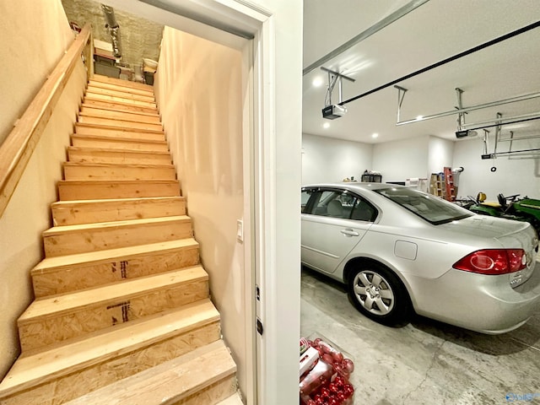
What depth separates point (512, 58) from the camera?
2621mm

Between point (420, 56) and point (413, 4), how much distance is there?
1.15 meters

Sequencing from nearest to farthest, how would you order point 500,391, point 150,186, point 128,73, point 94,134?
1. point 500,391
2. point 150,186
3. point 94,134
4. point 128,73

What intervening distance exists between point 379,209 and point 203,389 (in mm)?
1925

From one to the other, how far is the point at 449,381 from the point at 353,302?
888mm

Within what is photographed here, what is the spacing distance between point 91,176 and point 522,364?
399 cm

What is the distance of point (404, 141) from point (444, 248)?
23.0 feet

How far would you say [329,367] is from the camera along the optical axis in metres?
1.36

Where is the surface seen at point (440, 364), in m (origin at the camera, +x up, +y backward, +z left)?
(-1.18, -1.54, -1.24)

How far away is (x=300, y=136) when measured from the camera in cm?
89

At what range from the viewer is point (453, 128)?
5938mm

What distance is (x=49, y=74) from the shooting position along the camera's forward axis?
180 centimetres

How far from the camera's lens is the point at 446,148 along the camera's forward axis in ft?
24.2

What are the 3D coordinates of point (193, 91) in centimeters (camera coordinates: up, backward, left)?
(100, -190, 69)

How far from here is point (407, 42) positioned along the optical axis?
7.70 feet

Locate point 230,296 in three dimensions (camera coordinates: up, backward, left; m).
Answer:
(-0.58, -1.31, 0.24)

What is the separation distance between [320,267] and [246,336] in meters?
1.65

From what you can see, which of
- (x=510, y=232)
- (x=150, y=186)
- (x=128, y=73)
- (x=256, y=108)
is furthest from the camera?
(x=128, y=73)

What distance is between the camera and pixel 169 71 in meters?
3.12

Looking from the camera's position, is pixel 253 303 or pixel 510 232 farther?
pixel 510 232

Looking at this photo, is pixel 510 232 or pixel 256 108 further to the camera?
pixel 510 232

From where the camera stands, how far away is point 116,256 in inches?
60.5
